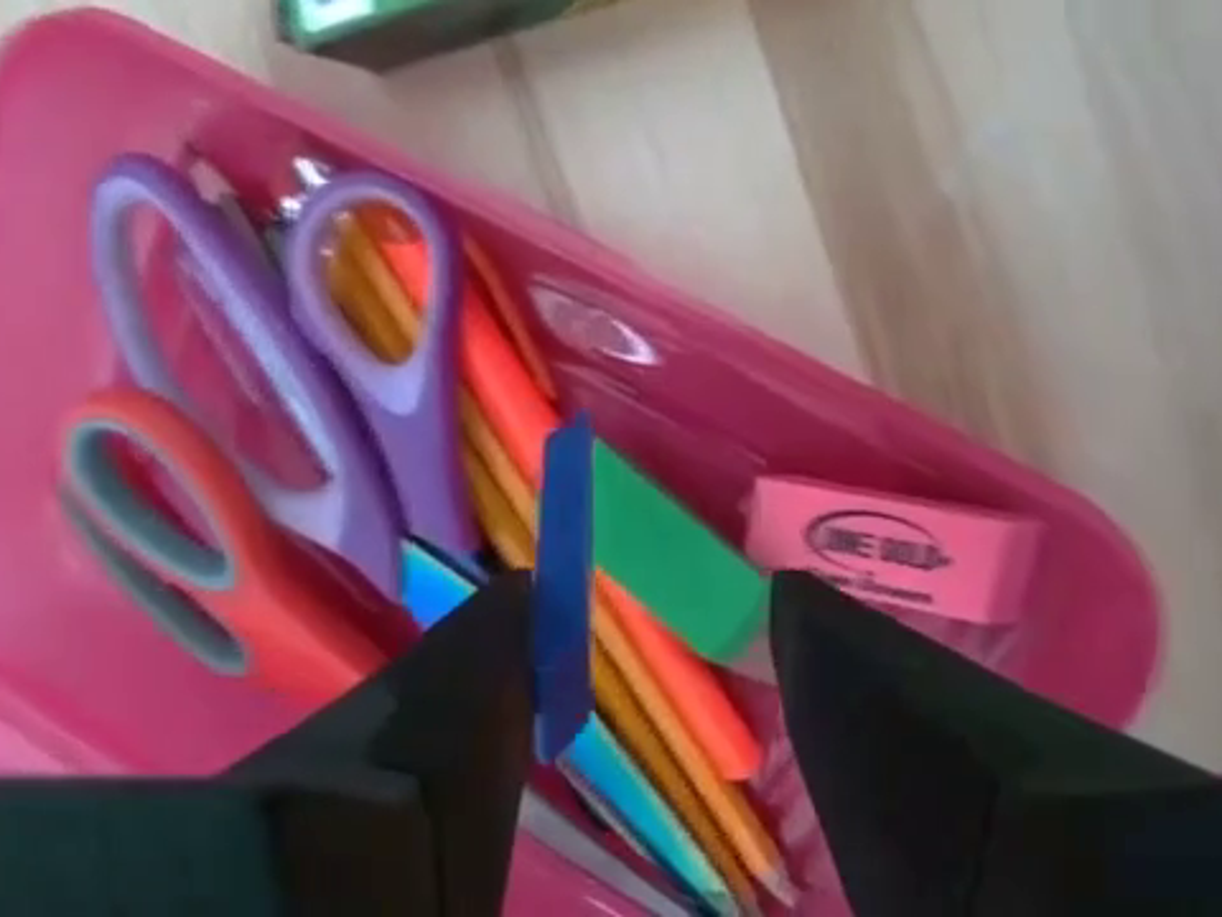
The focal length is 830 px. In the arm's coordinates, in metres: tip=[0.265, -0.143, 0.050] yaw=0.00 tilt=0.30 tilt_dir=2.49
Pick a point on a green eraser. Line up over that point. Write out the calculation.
Green eraser: pixel (681, 556)
Spot straight below the gripper: (695, 533)
Gap right in the image ≈ -0.003 m
Gap up in the image ≈ -0.005 m
Image right, in the arm's axes = (cos(yaw), sin(yaw)) = (cos(0.00), sin(0.00)) = (1.000, 0.000)
Image up, in the arm's axes = (-sin(yaw), cos(yaw)) = (0.000, 1.000)
Move = gap right × image right + gap up × image up = -0.003 × (1.000, 0.000) + (-0.005) × (0.000, 1.000) = (-0.003, -0.005) m
New position = tip + move = (0.265, -0.143) + (-0.003, -0.005) = (0.262, -0.148) m
Distance to move = √((-0.003)² + (-0.005)²) = 0.006 m
Lined up to begin with (within 0.02 m)? 0.006 < 0.02, so yes
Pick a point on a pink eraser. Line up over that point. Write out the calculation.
Pink eraser: pixel (884, 541)
Spot straight below the gripper: (695, 533)
Gap right in the image ≈ 0.033 m
Gap up in the image ≈ -0.001 m
Image right, in the arm's axes = (cos(yaw), sin(yaw)) = (cos(0.00), sin(0.00)) = (1.000, 0.000)
Image up, in the arm's axes = (-sin(yaw), cos(yaw)) = (0.000, 1.000)
Move = gap right × image right + gap up × image up = 0.033 × (1.000, 0.000) + (-0.001) × (0.000, 1.000) = (0.033, -0.001) m
New position = tip + move = (0.265, -0.143) + (0.033, -0.001) = (0.298, -0.144) m
Distance to move = √(0.033² + (-0.001)²) = 0.033 m
Lined up to begin with (within 0.02 m)? 0.033 ≥ 0.02, so no
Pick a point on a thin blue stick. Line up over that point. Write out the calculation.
Thin blue stick: pixel (566, 574)
Spot straight below the gripper: (695, 533)
Gap right in the image ≈ -0.011 m
Gap up in the image ≈ 0.007 m (measured parallel to the ground, though from here the point appears below the landing spot)
Image right, in the arm's axes = (cos(yaw), sin(yaw)) = (cos(0.00), sin(0.00)) = (1.000, 0.000)
Image up, in the arm's axes = (-sin(yaw), cos(yaw)) = (0.000, 1.000)
Move = gap right × image right + gap up × image up = -0.011 × (1.000, 0.000) + 0.007 × (0.000, 1.000) = (-0.011, 0.007) m
New position = tip + move = (0.265, -0.143) + (-0.011, 0.007) = (0.254, -0.136) m
Distance to move = √((-0.011)² + 0.007²) = 0.013 m
Lined up to begin with (within 0.02 m)? 0.013 < 0.02, so yes
